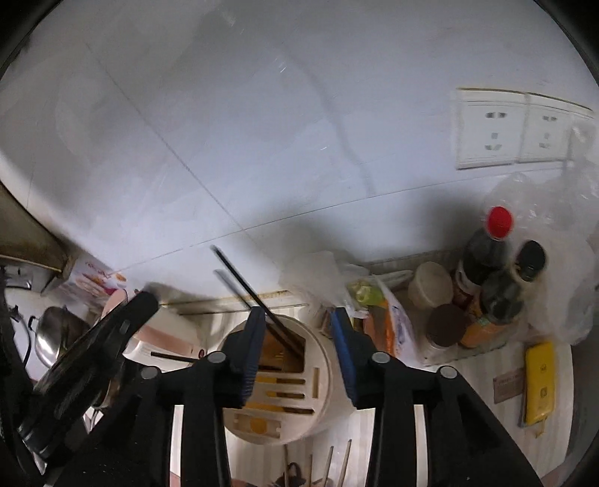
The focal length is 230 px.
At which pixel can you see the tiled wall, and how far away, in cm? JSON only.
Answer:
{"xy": [232, 124], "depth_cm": 18.0}

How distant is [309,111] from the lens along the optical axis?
0.171 meters

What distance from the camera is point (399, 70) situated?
0.130m

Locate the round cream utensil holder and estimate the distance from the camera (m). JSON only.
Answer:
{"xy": [322, 378], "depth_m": 0.191}

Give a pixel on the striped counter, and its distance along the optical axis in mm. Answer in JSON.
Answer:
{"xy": [479, 378], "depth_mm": 258}

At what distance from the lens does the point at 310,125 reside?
18.2 centimetres

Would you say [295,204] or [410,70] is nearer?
[410,70]

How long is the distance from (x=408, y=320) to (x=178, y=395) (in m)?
0.222

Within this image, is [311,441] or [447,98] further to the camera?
[311,441]

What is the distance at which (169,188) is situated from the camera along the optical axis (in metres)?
0.241

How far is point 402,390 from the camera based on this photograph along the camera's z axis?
5.9cm

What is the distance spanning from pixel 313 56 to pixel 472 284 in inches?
12.60

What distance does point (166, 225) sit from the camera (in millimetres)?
296

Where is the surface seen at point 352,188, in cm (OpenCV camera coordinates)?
(5.6, -6.6, 24.1)

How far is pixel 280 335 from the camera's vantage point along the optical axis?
241 millimetres

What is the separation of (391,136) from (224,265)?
0.317 m

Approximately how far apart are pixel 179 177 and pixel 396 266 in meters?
0.337

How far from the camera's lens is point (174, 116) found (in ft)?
0.546

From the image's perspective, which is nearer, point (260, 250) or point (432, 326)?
point (432, 326)

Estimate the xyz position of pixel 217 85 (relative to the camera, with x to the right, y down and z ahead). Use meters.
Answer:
(-0.068, -0.135, 0.147)
